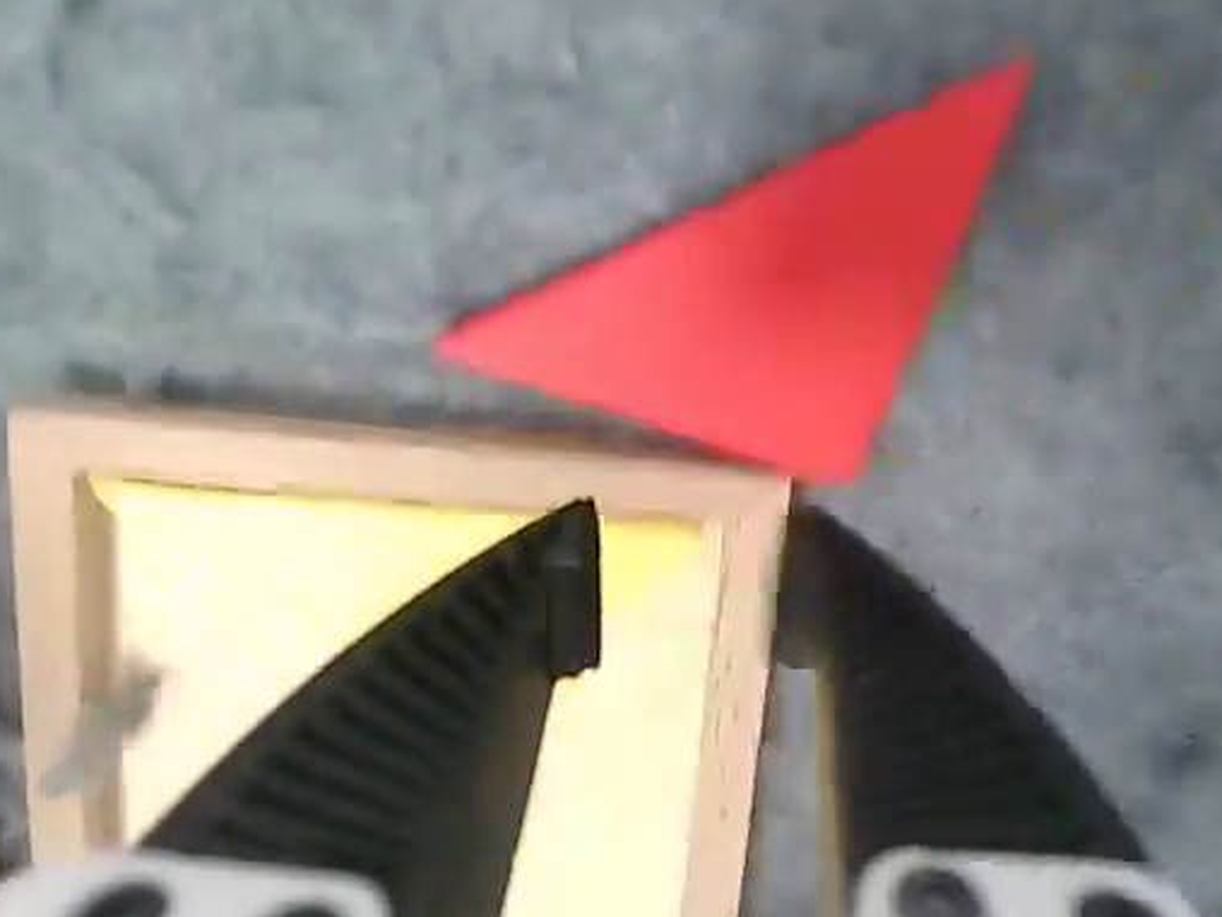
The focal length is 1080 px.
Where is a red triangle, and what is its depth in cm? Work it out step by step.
Pixel: (754, 326)
Endpoints: (727, 196), (860, 471)
Size in pixels = √((860 - 727)² + (471 - 196)²) = 305 px
Physical size ≈ 4.7 cm
Depth = focal length × physical size / size in pixels = 1080 × 4.7 / 305 = 16.6 cm
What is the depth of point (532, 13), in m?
0.16
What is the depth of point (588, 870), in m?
0.19
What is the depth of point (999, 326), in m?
0.17
